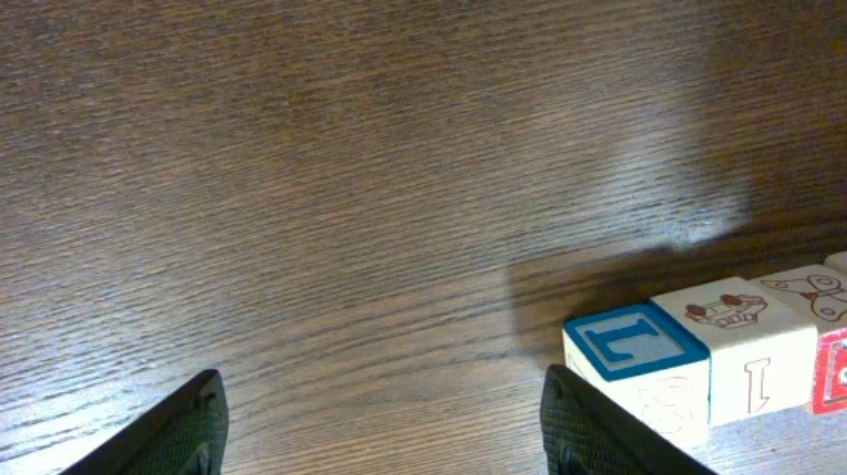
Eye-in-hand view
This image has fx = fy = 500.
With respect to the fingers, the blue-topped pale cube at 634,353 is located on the right.
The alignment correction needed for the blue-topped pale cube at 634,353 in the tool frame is 7.1 cm to the right and 2.5 cm down.
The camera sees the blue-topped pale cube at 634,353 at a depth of 14.2 cm.
